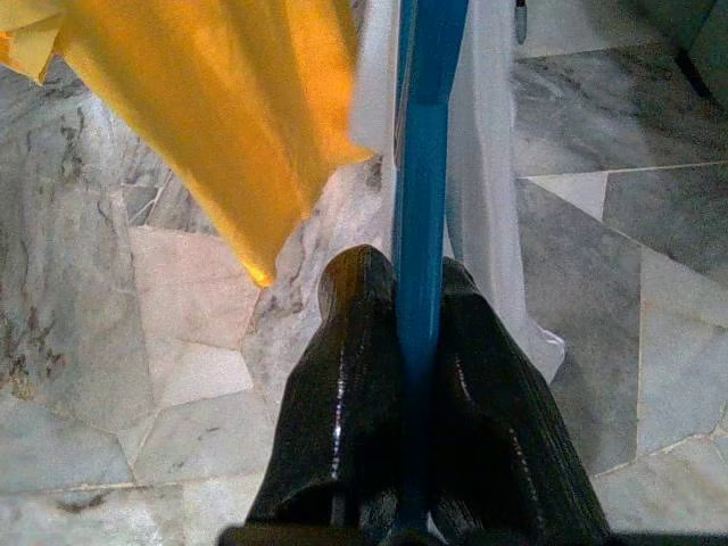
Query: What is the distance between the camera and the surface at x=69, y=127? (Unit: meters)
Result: 1.116 m
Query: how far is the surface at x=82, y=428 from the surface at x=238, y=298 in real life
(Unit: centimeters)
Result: 33.9 cm
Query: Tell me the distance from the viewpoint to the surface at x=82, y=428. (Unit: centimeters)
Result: 78.1 cm
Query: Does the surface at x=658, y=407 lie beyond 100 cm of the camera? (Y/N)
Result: N
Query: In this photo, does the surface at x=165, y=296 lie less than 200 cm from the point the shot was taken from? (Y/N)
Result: Y
